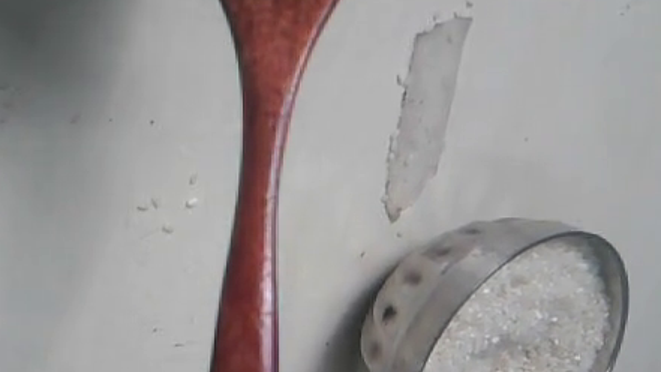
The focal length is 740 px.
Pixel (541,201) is 0 centimeters above the table.
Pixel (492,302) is 6 centimeters above the table.
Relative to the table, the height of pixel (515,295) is 6 centimeters.
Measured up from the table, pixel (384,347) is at 4 centimeters.
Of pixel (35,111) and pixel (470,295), pixel (470,295) is higher.
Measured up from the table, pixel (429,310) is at 6 centimeters.
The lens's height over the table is 24 centimeters.
